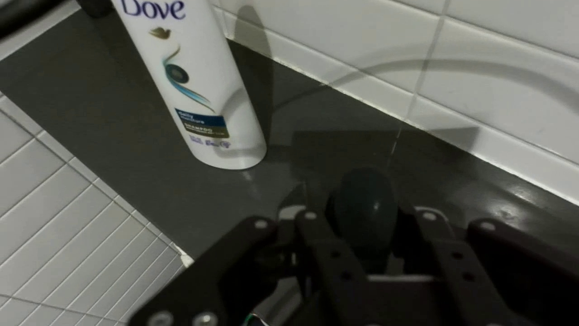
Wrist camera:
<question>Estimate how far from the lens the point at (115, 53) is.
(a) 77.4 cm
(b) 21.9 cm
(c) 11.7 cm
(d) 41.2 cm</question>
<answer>(d) 41.2 cm</answer>
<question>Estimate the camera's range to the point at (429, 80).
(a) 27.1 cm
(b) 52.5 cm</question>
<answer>(a) 27.1 cm</answer>
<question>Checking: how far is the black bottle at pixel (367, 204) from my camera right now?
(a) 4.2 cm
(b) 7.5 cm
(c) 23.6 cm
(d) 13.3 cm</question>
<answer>(d) 13.3 cm</answer>
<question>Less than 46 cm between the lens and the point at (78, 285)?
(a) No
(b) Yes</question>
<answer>(a) No</answer>
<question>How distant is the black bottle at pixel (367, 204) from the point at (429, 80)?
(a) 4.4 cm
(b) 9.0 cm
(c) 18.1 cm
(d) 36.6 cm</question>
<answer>(c) 18.1 cm</answer>
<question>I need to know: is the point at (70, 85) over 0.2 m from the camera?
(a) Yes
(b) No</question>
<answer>(a) Yes</answer>
